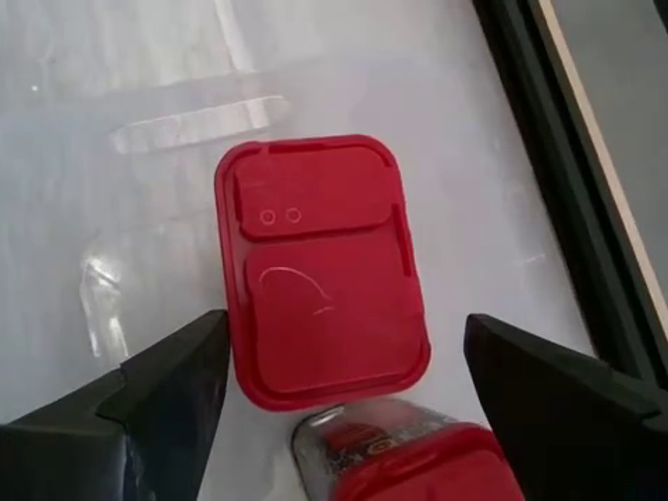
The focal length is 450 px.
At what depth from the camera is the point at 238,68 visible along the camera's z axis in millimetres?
212

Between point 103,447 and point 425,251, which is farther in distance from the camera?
point 425,251

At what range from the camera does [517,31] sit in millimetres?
229

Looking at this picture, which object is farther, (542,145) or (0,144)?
(542,145)

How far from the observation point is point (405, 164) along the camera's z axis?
0.218 meters

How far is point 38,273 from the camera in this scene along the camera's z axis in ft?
0.579

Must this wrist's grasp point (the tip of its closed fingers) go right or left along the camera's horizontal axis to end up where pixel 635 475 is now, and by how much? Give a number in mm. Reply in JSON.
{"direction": "right", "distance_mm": 35}

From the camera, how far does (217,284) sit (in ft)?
0.621

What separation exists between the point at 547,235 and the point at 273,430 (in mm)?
158

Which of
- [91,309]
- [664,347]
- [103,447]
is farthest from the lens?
[664,347]

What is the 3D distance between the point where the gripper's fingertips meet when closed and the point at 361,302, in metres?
0.007

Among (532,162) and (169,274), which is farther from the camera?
(532,162)

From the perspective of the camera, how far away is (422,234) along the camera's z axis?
213mm

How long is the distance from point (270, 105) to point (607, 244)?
169 millimetres

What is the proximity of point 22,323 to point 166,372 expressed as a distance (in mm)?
141

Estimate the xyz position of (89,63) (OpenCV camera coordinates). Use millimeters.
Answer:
(-112, -85, 198)

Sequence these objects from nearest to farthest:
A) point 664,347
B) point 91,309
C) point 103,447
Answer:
point 103,447, point 91,309, point 664,347

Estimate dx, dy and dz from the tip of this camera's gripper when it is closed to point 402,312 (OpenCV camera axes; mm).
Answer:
(12, -4, 1)

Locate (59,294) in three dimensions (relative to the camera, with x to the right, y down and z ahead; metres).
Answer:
(-0.112, 0.018, 0.176)

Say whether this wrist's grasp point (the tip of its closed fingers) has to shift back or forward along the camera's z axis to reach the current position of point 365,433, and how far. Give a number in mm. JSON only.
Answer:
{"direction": "forward", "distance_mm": 20}

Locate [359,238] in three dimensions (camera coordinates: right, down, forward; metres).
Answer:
(0.006, -0.003, 0.112)

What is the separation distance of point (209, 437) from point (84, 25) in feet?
0.665

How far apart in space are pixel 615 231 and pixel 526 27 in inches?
4.34

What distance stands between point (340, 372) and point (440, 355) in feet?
0.357

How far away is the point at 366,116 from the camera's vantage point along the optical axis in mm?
220

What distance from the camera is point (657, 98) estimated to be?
3.689 feet

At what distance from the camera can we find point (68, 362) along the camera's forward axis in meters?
0.172
